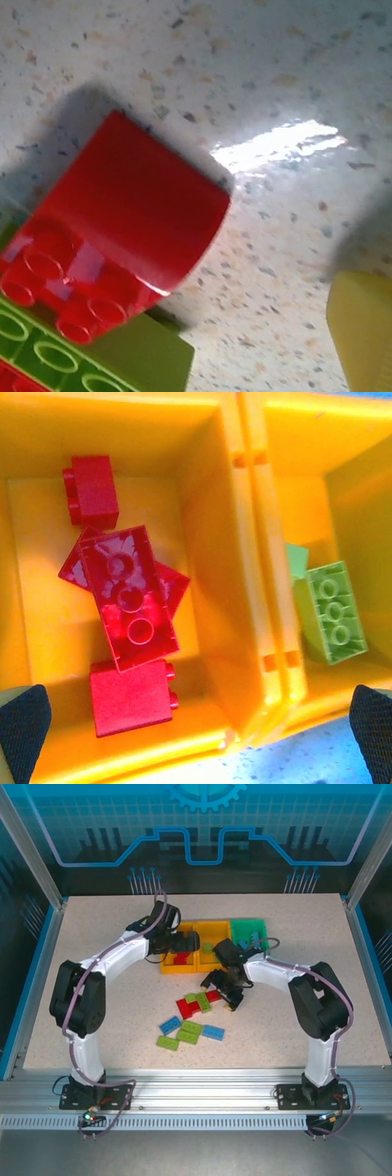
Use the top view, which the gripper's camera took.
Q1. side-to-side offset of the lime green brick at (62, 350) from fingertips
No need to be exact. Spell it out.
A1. Two centimetres left

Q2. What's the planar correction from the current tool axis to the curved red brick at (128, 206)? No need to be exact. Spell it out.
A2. Zero centimetres left; two centimetres up

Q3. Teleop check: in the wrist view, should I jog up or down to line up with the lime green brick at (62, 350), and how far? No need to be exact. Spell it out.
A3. Three centimetres down

